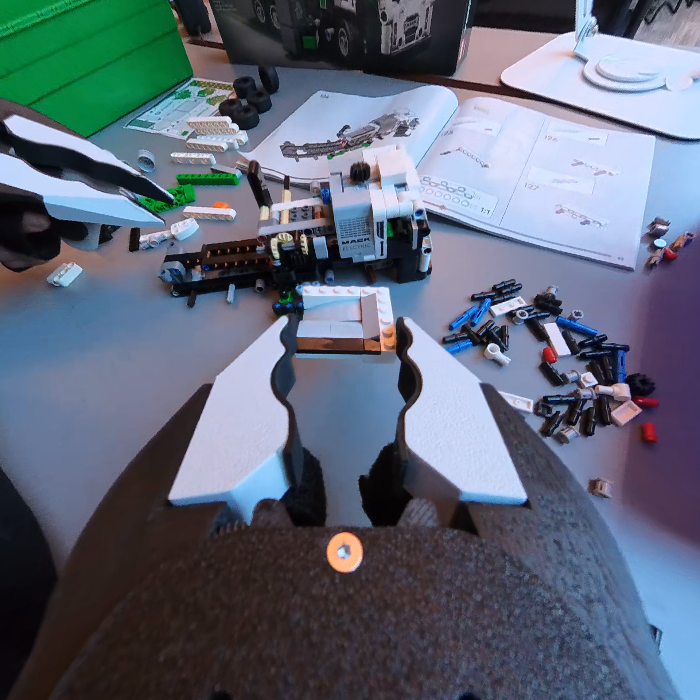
Prompt: How far does the camera sit from the spot at x=416, y=249?
A: 39.2 centimetres B: 20.4 centimetres C: 10.6 centimetres
Response: B: 20.4 centimetres

Prompt: Estimate the distance from the camera to the spot at x=368, y=445.
A: 8.7 centimetres B: 17.6 centimetres
Response: B: 17.6 centimetres

Prompt: Distance between the spot at x=88, y=666 and the spot at x=385, y=630 please
A: 4.0 centimetres B: 6.4 centimetres
Response: A: 4.0 centimetres

Prompt: Can you tell how far the spot at x=510, y=313 is from the camera?
A: 9.8 centimetres B: 4.6 centimetres C: 2.2 centimetres D: 20.8 centimetres
Response: D: 20.8 centimetres

Prompt: Which one is closer up, the spot at x=136, y=240 or the spot at x=88, y=666?
A: the spot at x=88, y=666 B: the spot at x=136, y=240
Response: A: the spot at x=88, y=666

Prompt: So which is further, the spot at x=385, y=630 or the spot at x=600, y=222?
A: the spot at x=600, y=222 B: the spot at x=385, y=630
Response: A: the spot at x=600, y=222

